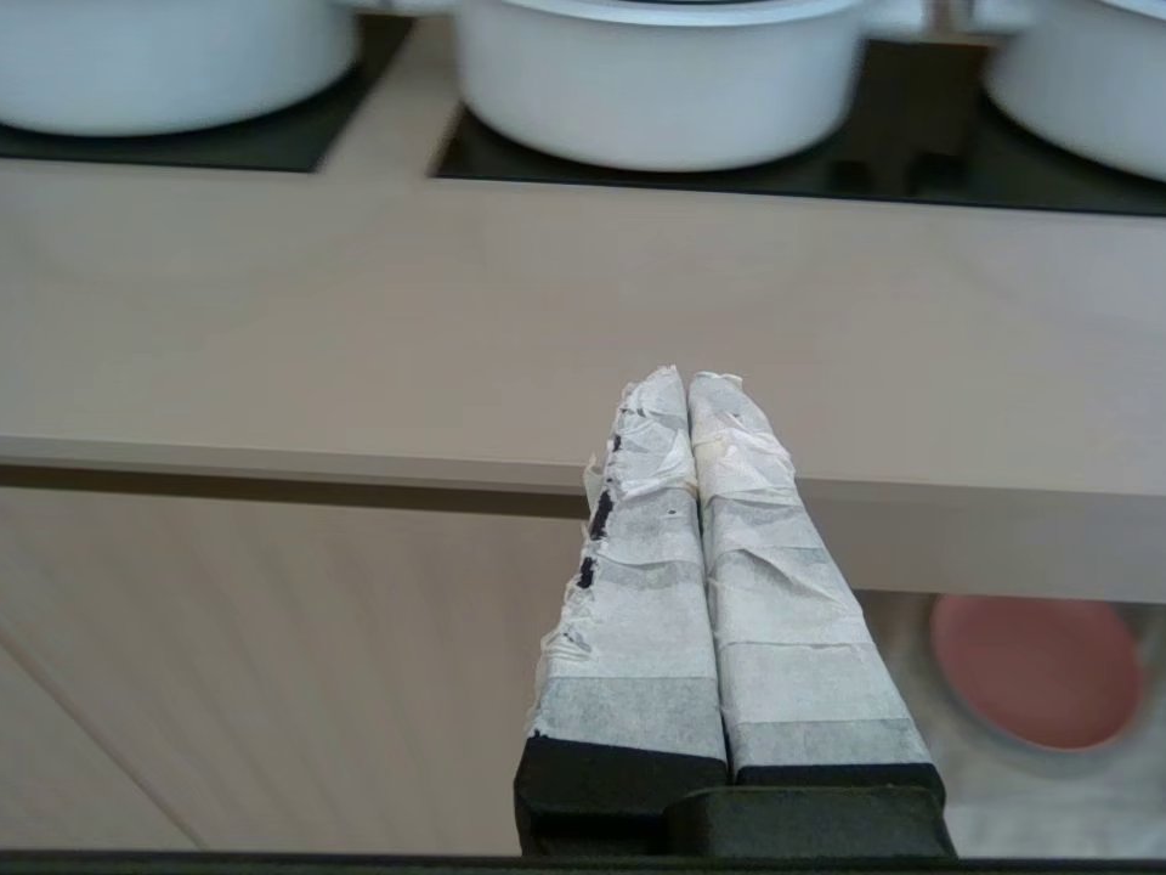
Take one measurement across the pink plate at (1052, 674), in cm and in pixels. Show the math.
Real size ~ 19.1 cm
Edges: (943, 670), (1142, 678)
Apparent size = sqrt((1142 - 943)**2 + (678 - 670)**2) = 199 px
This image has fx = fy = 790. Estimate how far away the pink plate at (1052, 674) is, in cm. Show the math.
Distance = focal length * real size / apparent size = 790 * 19.1 / 199 = 75.8 cm
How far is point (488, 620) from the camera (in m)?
0.441
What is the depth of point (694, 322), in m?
0.446
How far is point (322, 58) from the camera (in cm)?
61.9
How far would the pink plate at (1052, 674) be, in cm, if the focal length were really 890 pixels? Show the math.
Distance = focal length * real size / apparent size = 890 * 19.1 / 199 = 85.4 cm
